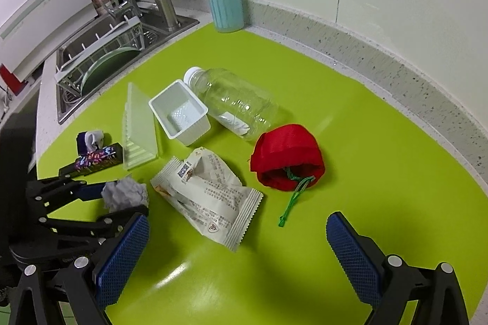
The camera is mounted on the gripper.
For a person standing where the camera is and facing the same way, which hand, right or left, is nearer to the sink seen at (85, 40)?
left
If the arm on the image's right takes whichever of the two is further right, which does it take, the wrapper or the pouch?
the pouch
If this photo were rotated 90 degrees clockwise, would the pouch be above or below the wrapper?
below
